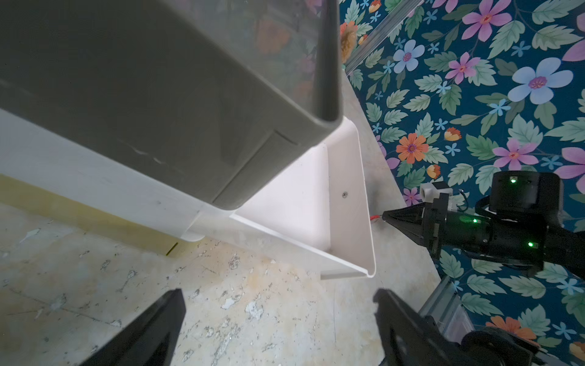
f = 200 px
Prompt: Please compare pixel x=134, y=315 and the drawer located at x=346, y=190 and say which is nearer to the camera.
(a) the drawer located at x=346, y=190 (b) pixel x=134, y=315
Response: b

